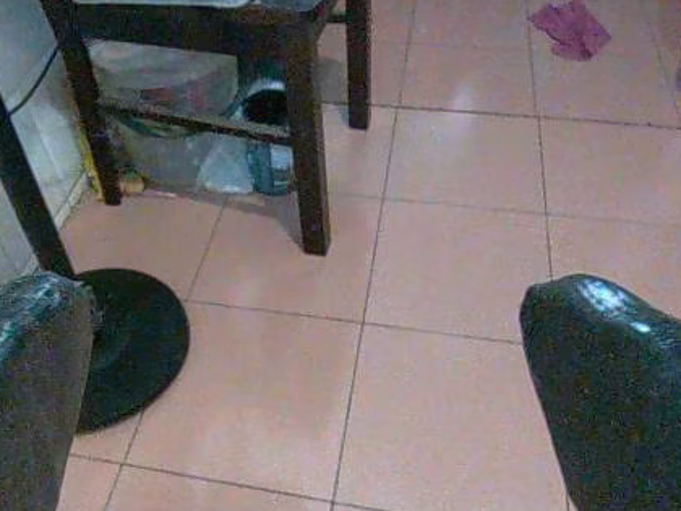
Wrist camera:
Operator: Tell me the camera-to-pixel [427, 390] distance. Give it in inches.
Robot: 35.4 inches.
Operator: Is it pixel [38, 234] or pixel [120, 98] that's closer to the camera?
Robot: Pixel [38, 234].
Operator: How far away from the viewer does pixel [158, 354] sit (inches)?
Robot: 36.0 inches.
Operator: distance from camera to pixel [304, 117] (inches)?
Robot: 34.4 inches.
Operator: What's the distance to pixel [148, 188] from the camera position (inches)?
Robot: 46.1 inches.
